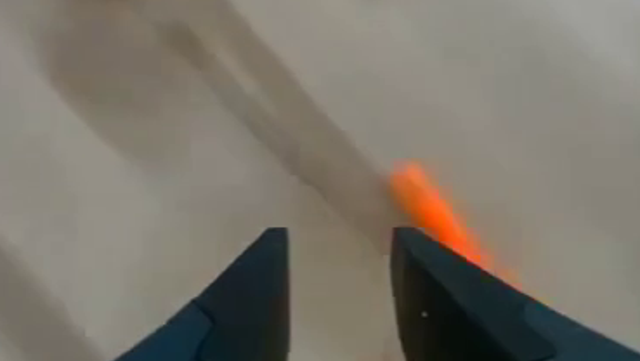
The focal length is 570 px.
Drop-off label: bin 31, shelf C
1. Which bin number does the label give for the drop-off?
Bin 31
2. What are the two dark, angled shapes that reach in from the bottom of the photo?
The gripper's fingers
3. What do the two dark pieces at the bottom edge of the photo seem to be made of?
Probably plastic
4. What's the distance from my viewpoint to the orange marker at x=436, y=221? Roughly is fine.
Approximately 17 cm
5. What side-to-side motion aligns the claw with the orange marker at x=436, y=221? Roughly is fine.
Right: 3 cm
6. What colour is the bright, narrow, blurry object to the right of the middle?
It is bright orange.
